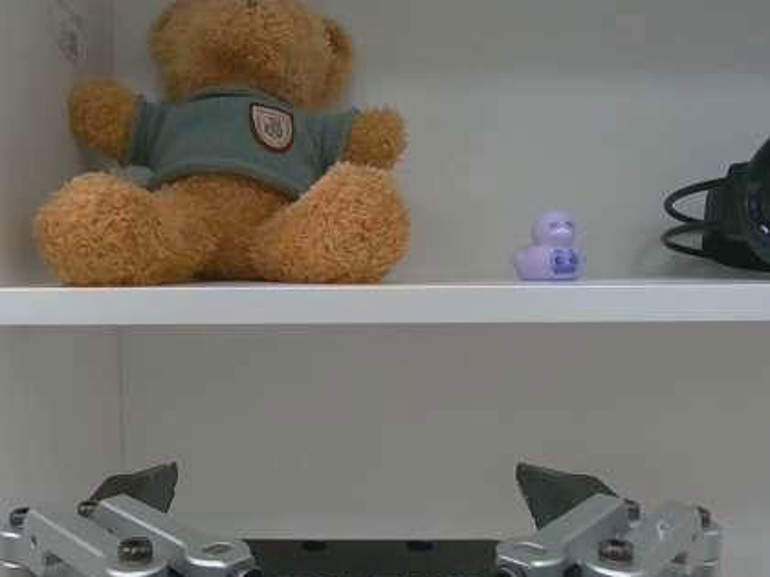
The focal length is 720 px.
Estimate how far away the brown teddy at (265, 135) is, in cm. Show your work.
Physical size ≈ 21.9 cm
Edges: (77, 137), (403, 134)
Apparent size = √((403 − 77)² + (137 − 134)²) = 326 px
Depth = focal length × physical size ÷ apparent size = 720 × 21.9 ÷ 326 = 48.4 cm
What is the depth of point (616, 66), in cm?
57.7
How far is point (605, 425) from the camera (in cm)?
59.9
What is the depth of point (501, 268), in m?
0.589
